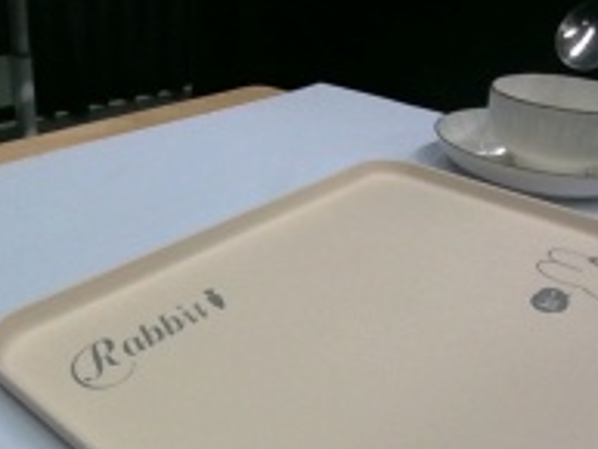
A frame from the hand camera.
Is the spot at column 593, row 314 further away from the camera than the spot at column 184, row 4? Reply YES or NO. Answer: NO
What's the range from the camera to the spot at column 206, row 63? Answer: 270.9 cm
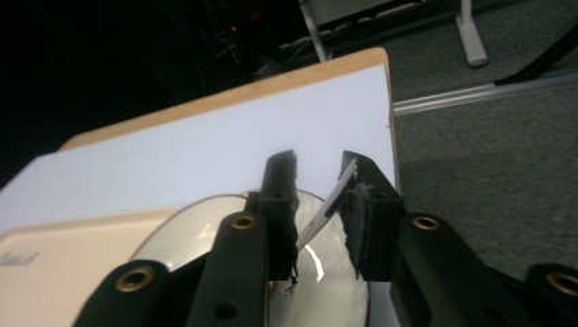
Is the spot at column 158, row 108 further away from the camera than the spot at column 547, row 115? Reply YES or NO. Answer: YES
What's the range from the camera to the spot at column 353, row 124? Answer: 32.1 cm
